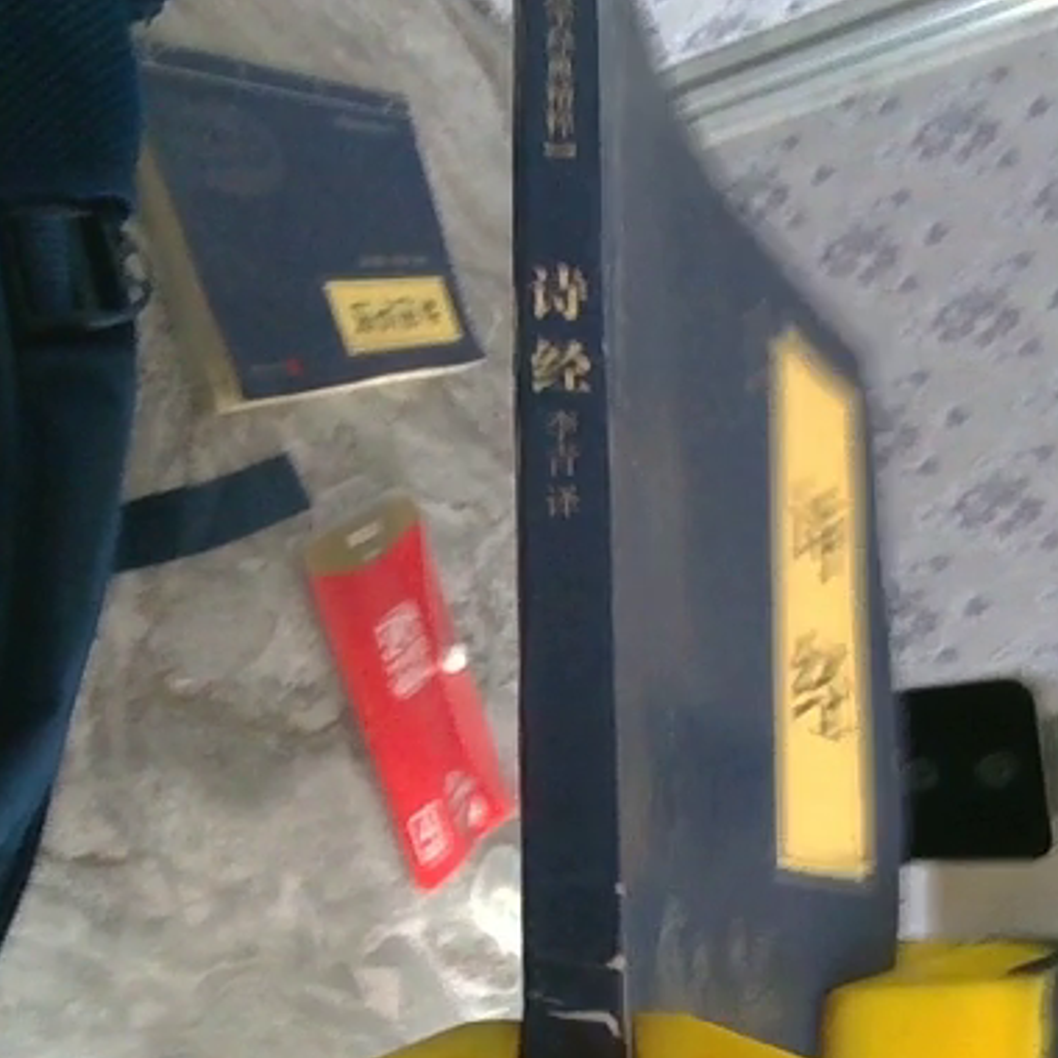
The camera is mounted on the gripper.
**Question:** I'm curious how long the red packet at [410, 680] is. Measure in centimeters.
**Answer:** 16.2 cm.

**Question:** The red packet at [410, 680] is how far from the camera (centimeters)?
**Answer:** 48.0 cm.

